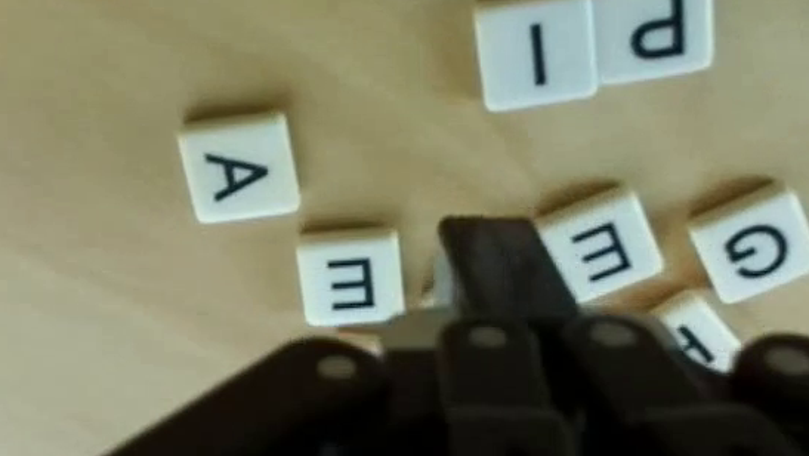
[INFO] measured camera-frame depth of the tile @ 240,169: 19 cm
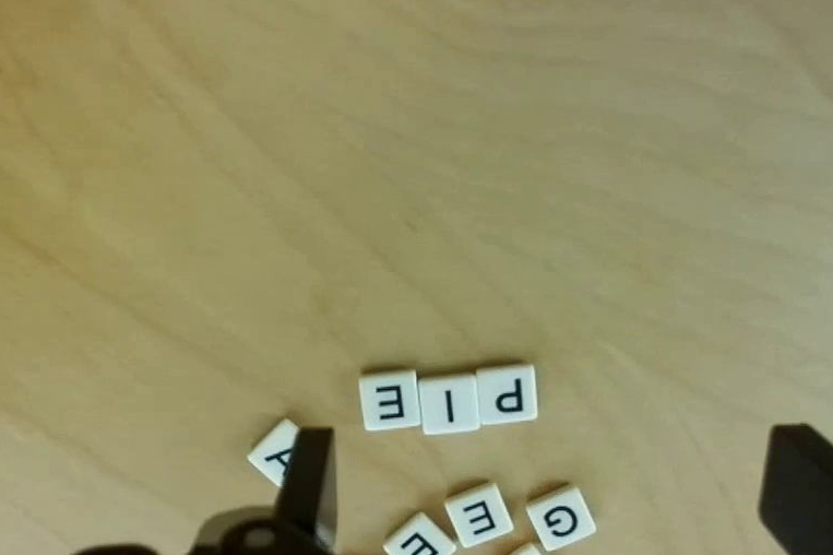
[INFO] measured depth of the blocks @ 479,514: 27 cm
